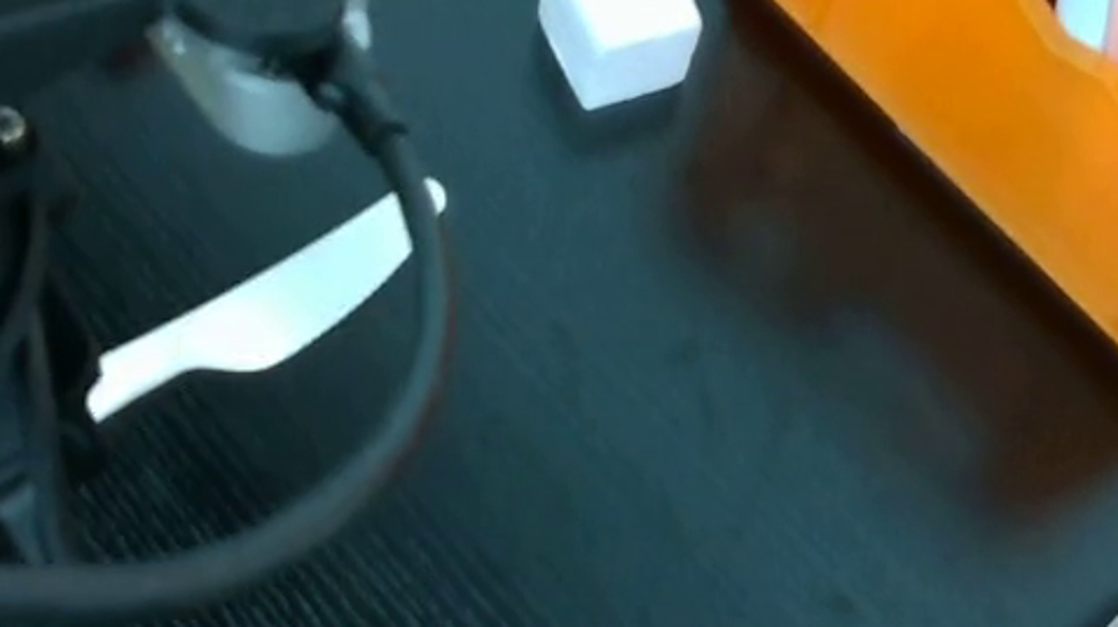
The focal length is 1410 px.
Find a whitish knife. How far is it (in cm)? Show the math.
Position in the image: (279, 309)
Endpoints: (232, 288), (275, 365)
Apparent span = sqrt((275 - 232)^2 + (365 - 288)^2) = 88 px
True span ≈ 2.4 cm
Distance = focal length * true span / apparent span = 1410 * 2.4 / 88 = 38.5 cm
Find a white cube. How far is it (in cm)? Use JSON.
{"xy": [616, 10], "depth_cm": 39.6}
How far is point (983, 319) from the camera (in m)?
0.410
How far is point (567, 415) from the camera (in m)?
0.377
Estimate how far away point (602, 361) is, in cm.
38.4
